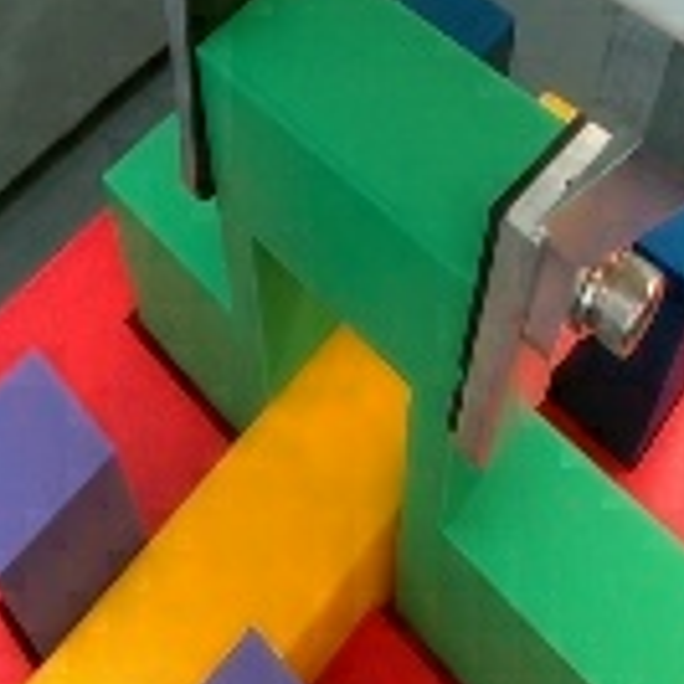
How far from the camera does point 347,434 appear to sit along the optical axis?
18.9 centimetres

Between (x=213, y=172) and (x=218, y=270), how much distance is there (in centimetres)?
3.6

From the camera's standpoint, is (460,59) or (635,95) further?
(460,59)

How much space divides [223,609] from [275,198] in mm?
66

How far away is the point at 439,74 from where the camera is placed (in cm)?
14.5

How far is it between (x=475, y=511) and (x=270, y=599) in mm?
46

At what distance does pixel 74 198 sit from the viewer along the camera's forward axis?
13.62 inches

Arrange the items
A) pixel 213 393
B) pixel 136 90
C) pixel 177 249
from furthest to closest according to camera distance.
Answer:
pixel 136 90, pixel 213 393, pixel 177 249

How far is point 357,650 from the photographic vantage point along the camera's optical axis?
0.194 m

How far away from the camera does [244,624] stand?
0.167m

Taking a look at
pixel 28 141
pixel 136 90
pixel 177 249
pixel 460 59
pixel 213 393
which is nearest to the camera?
pixel 460 59

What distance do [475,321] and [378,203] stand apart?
0.83 inches

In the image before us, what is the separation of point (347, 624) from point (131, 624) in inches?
2.03

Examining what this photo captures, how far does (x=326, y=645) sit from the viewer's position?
183 millimetres

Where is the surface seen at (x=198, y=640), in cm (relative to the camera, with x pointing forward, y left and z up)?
(16.6, 3.0, -4.7)

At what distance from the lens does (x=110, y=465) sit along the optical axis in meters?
0.159

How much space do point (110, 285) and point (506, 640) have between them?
5.84 inches

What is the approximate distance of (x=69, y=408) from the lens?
0.535 feet

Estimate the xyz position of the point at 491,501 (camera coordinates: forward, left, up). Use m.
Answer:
(0.169, -0.031, -0.025)

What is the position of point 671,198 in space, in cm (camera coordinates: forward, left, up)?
(10.0, -3.9, 1.3)

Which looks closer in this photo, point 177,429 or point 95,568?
point 95,568

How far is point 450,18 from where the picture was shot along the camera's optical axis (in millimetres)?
218

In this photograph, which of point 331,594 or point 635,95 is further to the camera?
point 331,594
